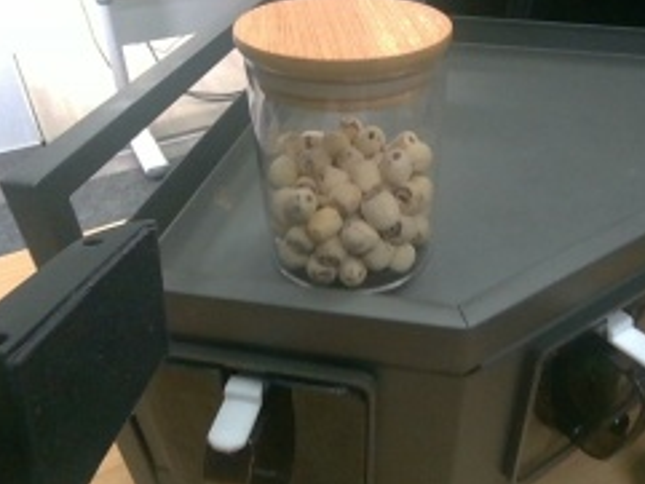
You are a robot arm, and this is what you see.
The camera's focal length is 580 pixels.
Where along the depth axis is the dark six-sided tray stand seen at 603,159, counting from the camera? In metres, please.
Maybe 0.269 metres.
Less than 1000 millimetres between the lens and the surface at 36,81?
No.
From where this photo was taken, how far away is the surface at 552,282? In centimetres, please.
Around 17.5 centimetres.
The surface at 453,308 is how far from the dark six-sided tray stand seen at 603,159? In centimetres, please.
Best guess: 15.3 centimetres.
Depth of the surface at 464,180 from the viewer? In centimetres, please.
The surface at 464,180 sits about 26.1 centimetres away.
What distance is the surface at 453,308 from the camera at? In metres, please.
Its depth is about 0.168 metres.
